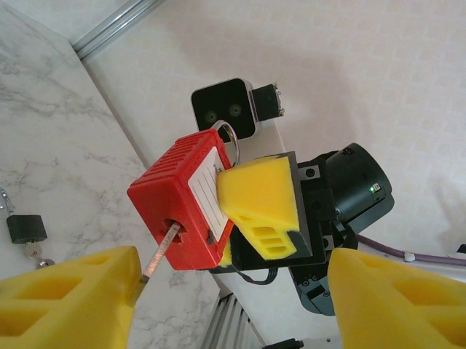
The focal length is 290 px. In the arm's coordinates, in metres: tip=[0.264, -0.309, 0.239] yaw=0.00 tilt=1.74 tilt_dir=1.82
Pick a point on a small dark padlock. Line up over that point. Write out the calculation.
Small dark padlock: pixel (25, 229)
Where the gripper would land: (218, 272)
Error right in the picture ~ -0.068 m
Error up in the picture ~ 0.181 m
Picture right, in the arm's axes = (cos(yaw), sin(yaw)) = (cos(0.00), sin(0.00)) = (1.000, 0.000)
Picture up, in the arm's axes = (-sin(yaw), cos(yaw)) = (0.000, 1.000)
Move = error right * picture right + error up * picture up = -0.068 * (1.000, 0.000) + 0.181 * (0.000, 1.000) = (-0.068, 0.181) m
Target = tip + move = (0.264, -0.309) + (-0.068, 0.181) = (0.196, -0.128) m
Distance to move = sqrt((-0.068)**2 + 0.181**2) = 0.193 m
Lined up before the move (within 0.02 m)? 0.193 >= 0.02, so no
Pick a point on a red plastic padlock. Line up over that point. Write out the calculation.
Red plastic padlock: pixel (183, 211)
Where the gripper would land: (218, 272)
Error right in the picture ~ -0.024 m
Error up in the picture ~ 0.000 m
Picture right, in the arm's axes = (cos(yaw), sin(yaw)) = (cos(0.00), sin(0.00)) = (1.000, 0.000)
Picture up, in the arm's axes = (-sin(yaw), cos(yaw)) = (0.000, 1.000)
Move = error right * picture right + error up * picture up = -0.024 * (1.000, 0.000) + 0.000 * (0.000, 1.000) = (-0.024, 0.000) m
Target = tip + move = (0.264, -0.309) + (-0.024, 0.000) = (0.240, -0.309) m
Distance to move = sqrt((-0.024)**2 + 0.000**2) = 0.024 m
Lined up before the move (within 0.02 m)? 0.024 >= 0.02, so no
